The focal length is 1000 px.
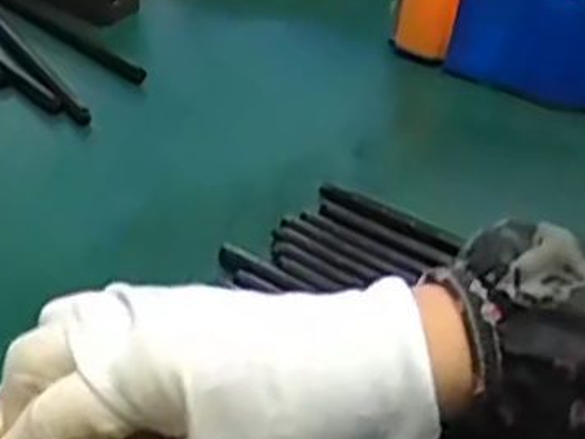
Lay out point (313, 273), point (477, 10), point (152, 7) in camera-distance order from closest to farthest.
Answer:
point (313, 273) → point (477, 10) → point (152, 7)

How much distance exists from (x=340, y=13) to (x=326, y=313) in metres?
0.35

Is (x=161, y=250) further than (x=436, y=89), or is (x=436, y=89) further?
(x=436, y=89)

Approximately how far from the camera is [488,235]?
298mm

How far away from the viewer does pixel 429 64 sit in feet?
1.84

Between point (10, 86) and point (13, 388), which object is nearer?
point (13, 388)

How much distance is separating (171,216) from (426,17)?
18.7cm

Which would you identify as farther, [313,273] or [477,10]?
[477,10]

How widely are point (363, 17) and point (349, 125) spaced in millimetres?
123

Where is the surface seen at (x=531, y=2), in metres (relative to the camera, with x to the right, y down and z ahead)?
(0.119, -0.108, 0.515)

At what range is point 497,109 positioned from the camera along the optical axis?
52.4cm

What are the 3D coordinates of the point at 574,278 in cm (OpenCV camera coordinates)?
(7.7, 1.6, 27.8)

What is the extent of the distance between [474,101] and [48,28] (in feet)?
0.77

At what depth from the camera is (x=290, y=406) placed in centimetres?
26.7

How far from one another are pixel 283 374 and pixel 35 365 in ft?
0.25

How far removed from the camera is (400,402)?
0.895 ft

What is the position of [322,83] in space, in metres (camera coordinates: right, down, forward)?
(0.016, -0.071, 0.527)

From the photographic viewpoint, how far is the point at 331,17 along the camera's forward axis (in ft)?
2.01

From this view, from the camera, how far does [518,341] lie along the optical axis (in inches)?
10.87

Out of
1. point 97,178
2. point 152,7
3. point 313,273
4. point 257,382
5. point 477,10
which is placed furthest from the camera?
point 152,7

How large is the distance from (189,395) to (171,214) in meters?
0.20

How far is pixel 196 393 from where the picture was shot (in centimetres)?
26.5

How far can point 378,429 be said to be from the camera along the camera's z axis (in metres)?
0.27
